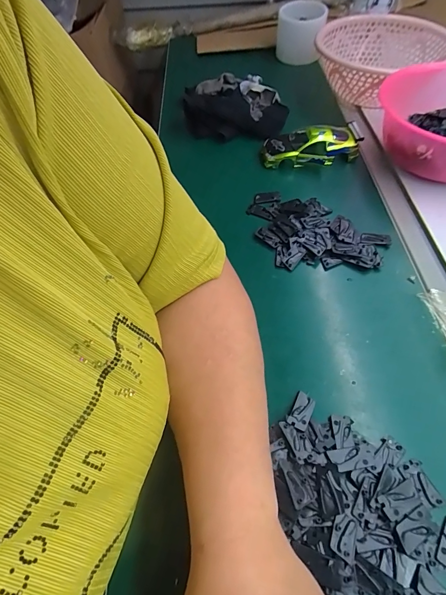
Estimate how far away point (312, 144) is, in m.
0.456
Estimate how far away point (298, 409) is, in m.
0.282
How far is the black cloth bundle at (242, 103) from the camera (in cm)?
54.6
